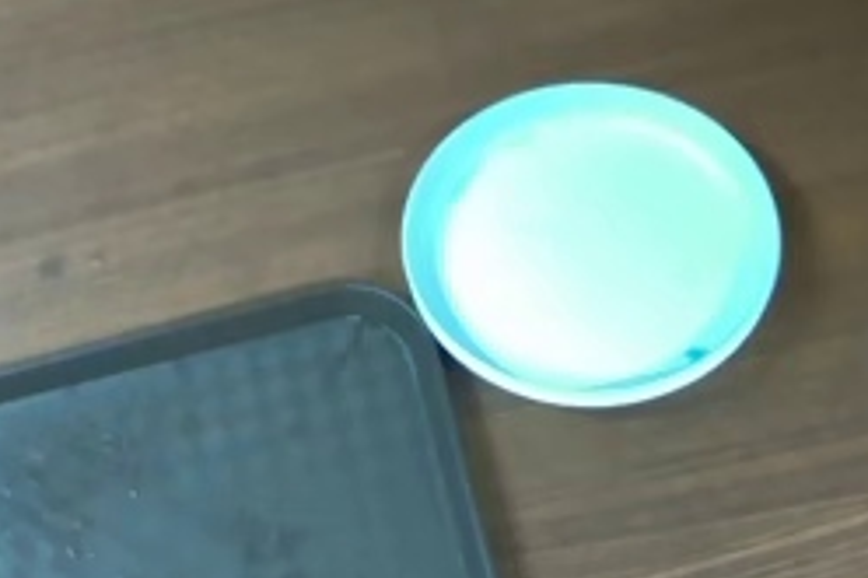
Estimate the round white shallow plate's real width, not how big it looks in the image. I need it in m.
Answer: 0.187 meters
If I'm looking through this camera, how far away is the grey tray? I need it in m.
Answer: 0.533 meters
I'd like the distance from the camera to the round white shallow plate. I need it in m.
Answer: 0.596 meters
